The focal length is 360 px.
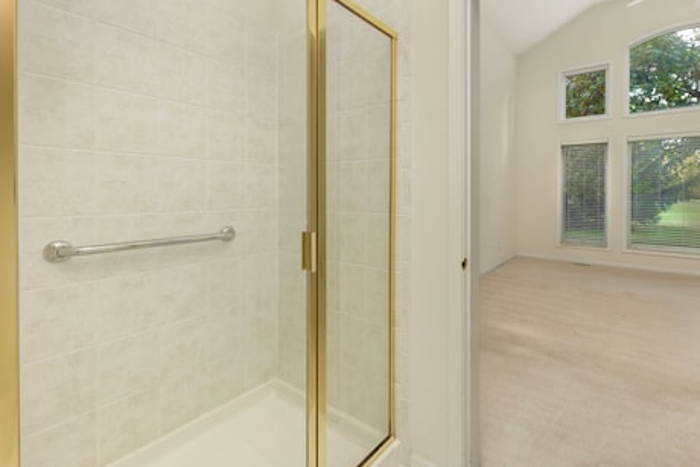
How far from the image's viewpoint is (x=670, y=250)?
463 cm

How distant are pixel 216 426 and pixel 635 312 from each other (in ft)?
12.0

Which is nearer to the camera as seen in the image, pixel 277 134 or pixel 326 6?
pixel 326 6

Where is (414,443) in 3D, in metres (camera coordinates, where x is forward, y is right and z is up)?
(1.60, 0.30, -0.89)

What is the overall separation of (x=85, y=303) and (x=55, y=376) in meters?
0.26

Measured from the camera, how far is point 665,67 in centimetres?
438

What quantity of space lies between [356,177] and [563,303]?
124 inches

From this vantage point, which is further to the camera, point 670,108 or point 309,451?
point 670,108

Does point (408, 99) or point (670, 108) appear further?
point (670, 108)

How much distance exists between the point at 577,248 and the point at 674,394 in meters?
3.97

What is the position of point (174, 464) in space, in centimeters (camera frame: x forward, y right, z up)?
(178, -74, -99)

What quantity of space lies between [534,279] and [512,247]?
1467 mm

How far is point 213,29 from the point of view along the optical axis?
1775mm

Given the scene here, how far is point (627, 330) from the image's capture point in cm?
284

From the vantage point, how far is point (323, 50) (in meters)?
1.40

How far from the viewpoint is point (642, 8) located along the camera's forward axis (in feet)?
14.2

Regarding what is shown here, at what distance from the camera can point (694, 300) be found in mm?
3425

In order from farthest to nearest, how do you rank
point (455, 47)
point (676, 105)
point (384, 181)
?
1. point (676, 105)
2. point (384, 181)
3. point (455, 47)

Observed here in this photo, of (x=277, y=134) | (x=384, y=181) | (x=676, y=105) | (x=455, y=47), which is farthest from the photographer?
(x=676, y=105)

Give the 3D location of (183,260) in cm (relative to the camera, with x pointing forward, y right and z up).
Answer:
(186, -77, -11)

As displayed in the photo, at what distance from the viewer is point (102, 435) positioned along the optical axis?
167 centimetres

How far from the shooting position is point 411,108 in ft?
4.79

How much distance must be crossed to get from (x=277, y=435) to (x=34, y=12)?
1846mm
